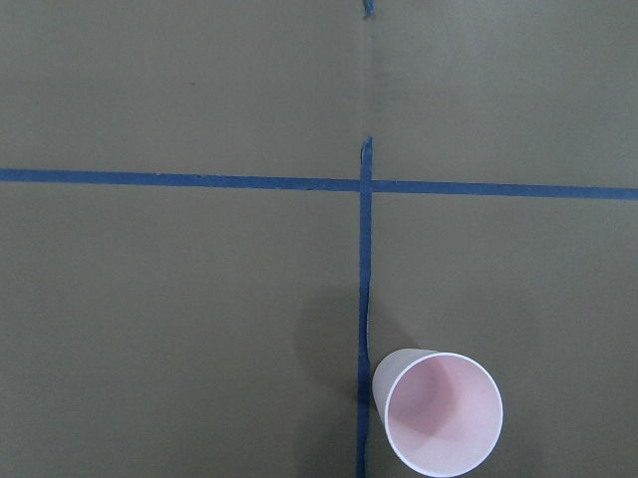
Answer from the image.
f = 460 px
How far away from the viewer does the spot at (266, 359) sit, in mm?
363 millimeters.
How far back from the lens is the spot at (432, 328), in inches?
14.9 inches.
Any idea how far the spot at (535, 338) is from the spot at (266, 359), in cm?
22.4 centimeters.
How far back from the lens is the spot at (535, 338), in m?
0.387 meters.
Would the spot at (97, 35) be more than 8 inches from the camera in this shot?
Yes.
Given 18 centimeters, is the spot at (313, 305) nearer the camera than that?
No.
